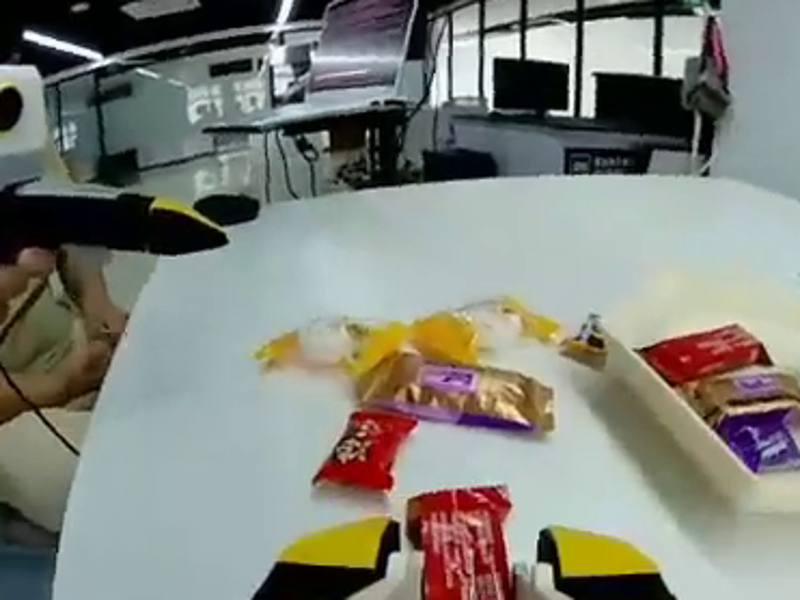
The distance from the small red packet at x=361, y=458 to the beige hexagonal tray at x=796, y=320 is 0.300 m.
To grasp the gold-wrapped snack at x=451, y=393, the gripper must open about 0.026 m.
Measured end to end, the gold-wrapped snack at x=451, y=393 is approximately 0.090 m.
